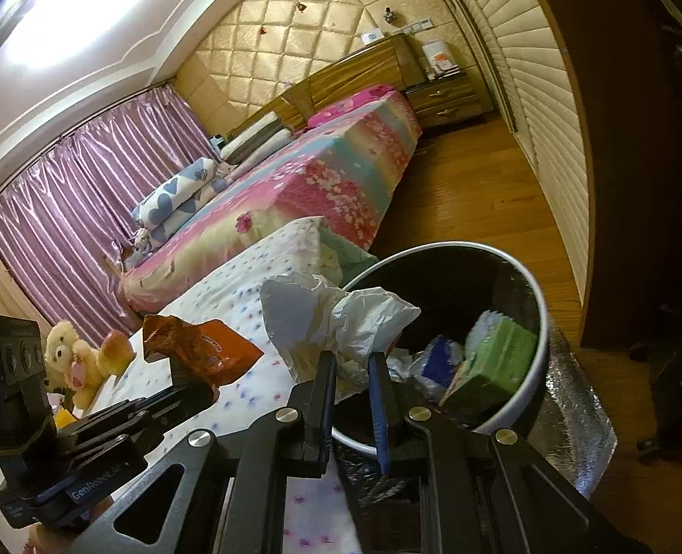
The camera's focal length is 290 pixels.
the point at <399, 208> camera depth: 130.4 centimeters
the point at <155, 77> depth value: 208.6 centimeters
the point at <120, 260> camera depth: 195.7 centimeters
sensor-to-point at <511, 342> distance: 15.0 centimeters
